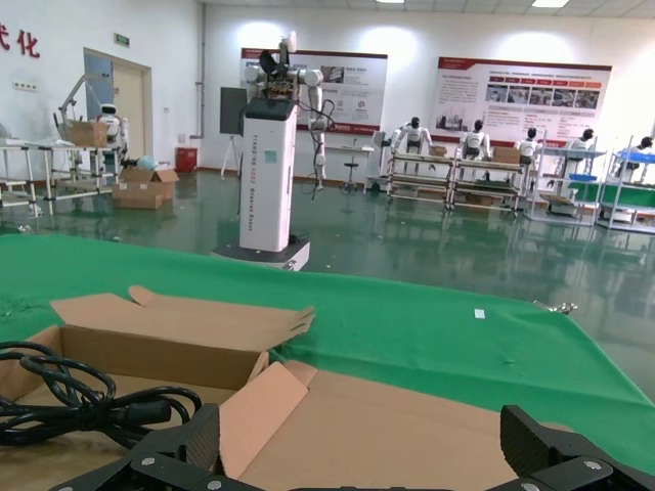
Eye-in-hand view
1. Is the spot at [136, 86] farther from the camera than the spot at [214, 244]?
Yep.
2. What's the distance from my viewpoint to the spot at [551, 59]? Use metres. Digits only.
5.74
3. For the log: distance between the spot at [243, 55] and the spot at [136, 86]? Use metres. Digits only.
1.75
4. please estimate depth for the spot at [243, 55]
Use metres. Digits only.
6.52
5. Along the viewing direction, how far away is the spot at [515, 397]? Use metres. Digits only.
0.48
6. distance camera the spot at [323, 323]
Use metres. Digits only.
0.63
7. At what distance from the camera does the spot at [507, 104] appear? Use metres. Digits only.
5.97
